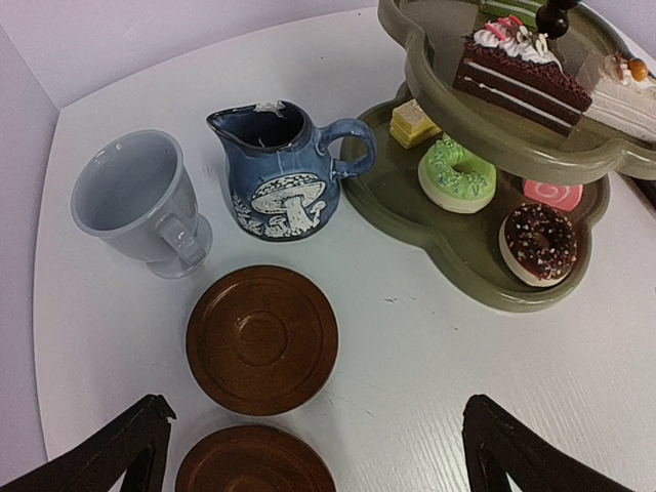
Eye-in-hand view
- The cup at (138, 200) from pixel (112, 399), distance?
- 159 millimetres
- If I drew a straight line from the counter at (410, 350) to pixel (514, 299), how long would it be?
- 87 millimetres
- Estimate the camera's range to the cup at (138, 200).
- 240 millimetres
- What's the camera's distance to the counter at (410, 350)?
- 232 millimetres
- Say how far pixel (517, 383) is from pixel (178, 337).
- 256 millimetres
